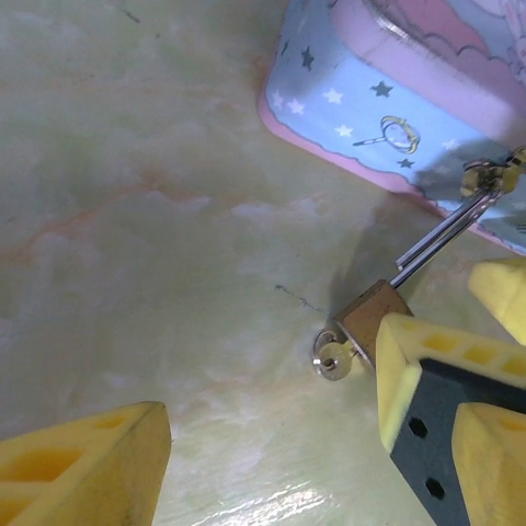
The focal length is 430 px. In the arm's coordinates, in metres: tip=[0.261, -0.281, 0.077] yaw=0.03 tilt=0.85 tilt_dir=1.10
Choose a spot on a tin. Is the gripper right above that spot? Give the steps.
Tin: at (328, 100)
Going straight down, the gripper lands at: (224, 380)
Offset right in the picture ≈ 0.019 m
Offset up in the picture ≈ 0.092 m
Picture right, in the arm's axes = (cos(yaw), sin(yaw)) = (cos(0.03), sin(0.03)) = (1.000, 0.030)
Picture up, in the arm's axes = (-sin(yaw), cos(yaw)) = (-0.030, 1.000)
Move = offset right × picture right + offset up × picture up = 0.019 × (1.000, 0.030) + 0.092 × (-0.030, 1.000) = (0.016, 0.093) m
Target = tip + move = (0.261, -0.281) + (0.016, 0.093) = (0.277, -0.188) m
Distance to move = √(0.016² + 0.093²) = 0.094 m
Lined up (within 0.02 m)? 0.094 ≥ 0.02, so no
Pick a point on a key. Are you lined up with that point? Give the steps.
Key: at (331, 357)
Going straight down, the gripper lands at: (224, 380)
Offset right in the picture ≈ 0.043 m
Offset up in the picture ≈ 0.009 m
Picture right, in the arm's axes = (cos(yaw), sin(yaw)) = (cos(0.03), sin(0.03)) = (1.000, 0.030)
Picture up, in the arm's axes = (-sin(yaw), cos(yaw)) = (-0.030, 1.000)
Move = offset right × picture right + offset up × picture up = 0.043 × (1.000, 0.030) + 0.009 × (-0.030, 1.000) = (0.043, 0.010) m
Target = tip + move = (0.261, -0.281) + (0.043, 0.010) = (0.304, -0.271) m
Distance to move = √(0.043² + 0.010²) = 0.044 m
Lined up (within 0.02 m)? 0.044 ≥ 0.02, so no
